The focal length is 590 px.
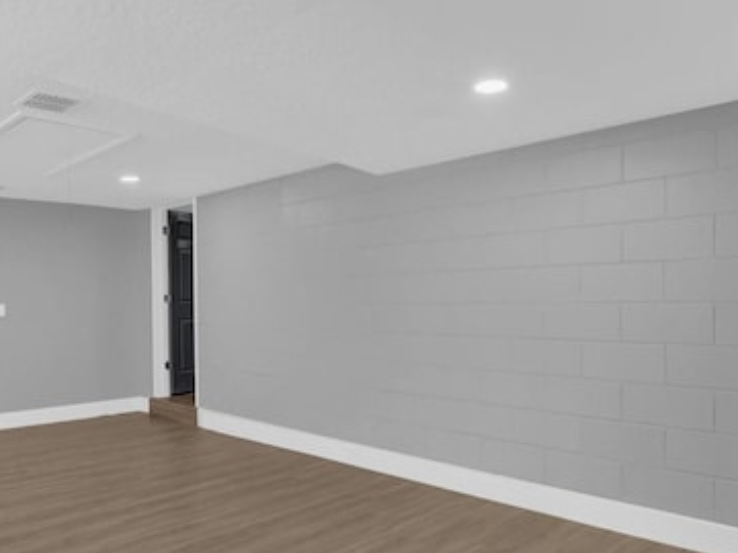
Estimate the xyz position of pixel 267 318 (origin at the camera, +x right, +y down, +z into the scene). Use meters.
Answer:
(-0.97, 0.40, 5.54)

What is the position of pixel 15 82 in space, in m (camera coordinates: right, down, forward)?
(-1.77, -0.96, 2.87)

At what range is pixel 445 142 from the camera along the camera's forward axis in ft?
13.0

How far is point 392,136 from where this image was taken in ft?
12.4

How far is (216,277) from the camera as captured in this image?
6075 mm

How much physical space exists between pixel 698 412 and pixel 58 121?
3.99m

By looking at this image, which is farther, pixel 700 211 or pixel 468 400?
pixel 468 400

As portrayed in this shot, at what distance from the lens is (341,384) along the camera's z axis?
4.95m

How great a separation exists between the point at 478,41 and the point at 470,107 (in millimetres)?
784

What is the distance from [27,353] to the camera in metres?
6.16

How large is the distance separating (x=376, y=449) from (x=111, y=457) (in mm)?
2265

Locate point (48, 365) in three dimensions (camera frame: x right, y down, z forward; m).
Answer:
(-3.59, 1.00, 6.31)

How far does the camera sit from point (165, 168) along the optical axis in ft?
16.1

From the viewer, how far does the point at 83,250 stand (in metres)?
6.68

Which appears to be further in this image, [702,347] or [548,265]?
[548,265]

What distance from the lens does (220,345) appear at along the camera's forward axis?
235 inches

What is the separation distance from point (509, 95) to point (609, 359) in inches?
64.7

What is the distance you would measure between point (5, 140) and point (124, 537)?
2728 millimetres

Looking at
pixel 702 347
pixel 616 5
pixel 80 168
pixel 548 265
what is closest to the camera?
pixel 616 5

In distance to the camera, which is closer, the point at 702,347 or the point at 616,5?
the point at 616,5

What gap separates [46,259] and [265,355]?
2907 mm

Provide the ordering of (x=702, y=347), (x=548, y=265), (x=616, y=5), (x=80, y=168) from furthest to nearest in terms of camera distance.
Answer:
1. (x=80, y=168)
2. (x=548, y=265)
3. (x=702, y=347)
4. (x=616, y=5)

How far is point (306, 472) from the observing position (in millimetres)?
4545
